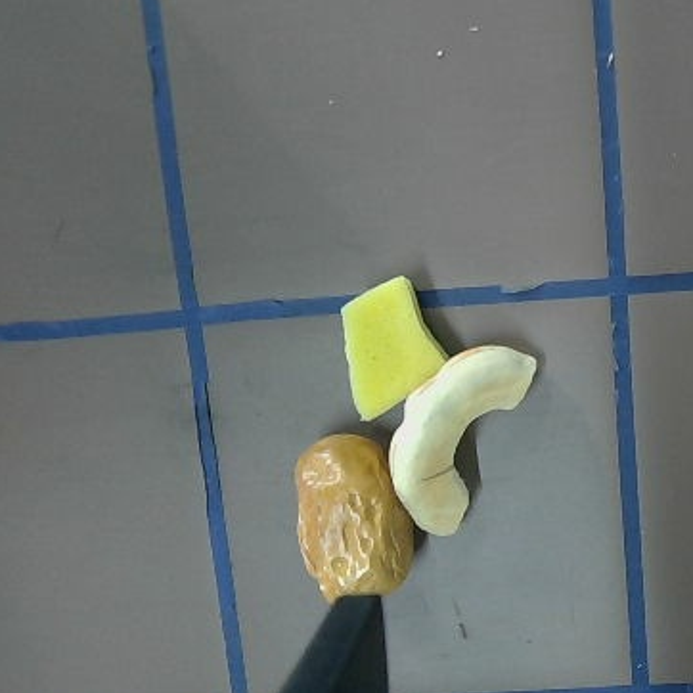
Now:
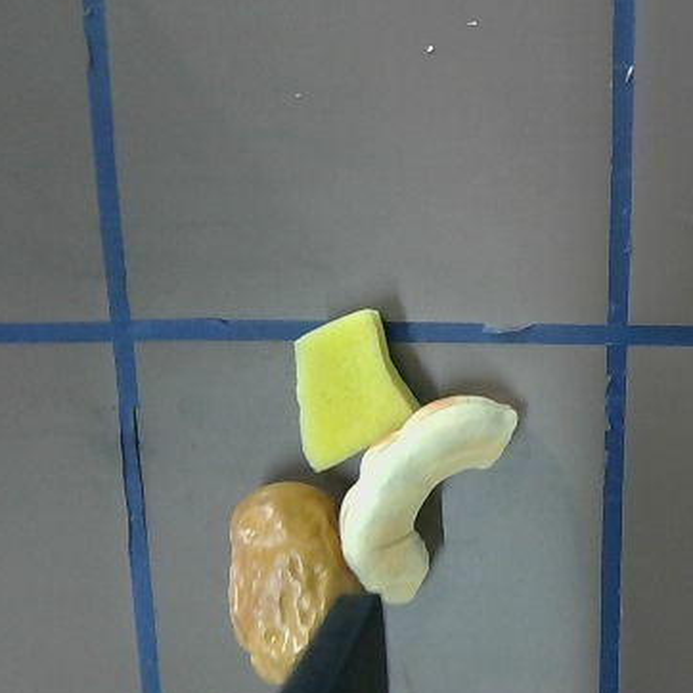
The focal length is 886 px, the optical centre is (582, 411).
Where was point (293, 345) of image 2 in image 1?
[340, 314]
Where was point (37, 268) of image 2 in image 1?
[117, 269]
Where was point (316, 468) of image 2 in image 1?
[366, 417]
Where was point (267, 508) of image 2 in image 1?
[325, 454]
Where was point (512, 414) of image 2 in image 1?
[531, 360]
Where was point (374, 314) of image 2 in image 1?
[406, 281]
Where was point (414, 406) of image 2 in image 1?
[446, 357]
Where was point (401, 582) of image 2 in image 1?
[445, 513]
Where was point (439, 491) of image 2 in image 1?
[473, 431]
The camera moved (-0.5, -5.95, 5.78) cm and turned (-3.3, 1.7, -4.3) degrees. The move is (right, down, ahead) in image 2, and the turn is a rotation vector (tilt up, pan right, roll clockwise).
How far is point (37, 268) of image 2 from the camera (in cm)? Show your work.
Match in image 1: (117, 269)
Lens distortion: small
With the camera's turn undone = (117, 269) rotated by (3.3, -1.7, 4.3) degrees = (91, 177)
Disparity in y = 177 - 268 = -91 px
Pixels from centre = 177 - 411 = -234 px
Depth = (focal length × move down - pixels from centre × move ahead) / disparity = (886 × (-5.95) - (-234) × 5.78) / (-91) = (-5271.7 - (-1352.52)) / (-91) = -3919.18 / (-91) = 43.1 cm
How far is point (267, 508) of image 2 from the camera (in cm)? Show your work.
Match in image 1: (325, 454)
Lens distortion: small
With the camera's turn undone = (325, 454) rotated by (3.3, -1.7, 4.3) degrees = (296, 383)
Disparity in y = 383 - 508 = -125 px
Pixels from centre = 383 - 411 = -28 px
Depth = (focal length × move down - pixels from centre × move ahead) / disparity = (886 × (-5.95) - (-28) × 5.78) / (-125) = (-5271.7 - (-161.84)) / (-125) = -5109.86 / (-125) = 40.9 cm
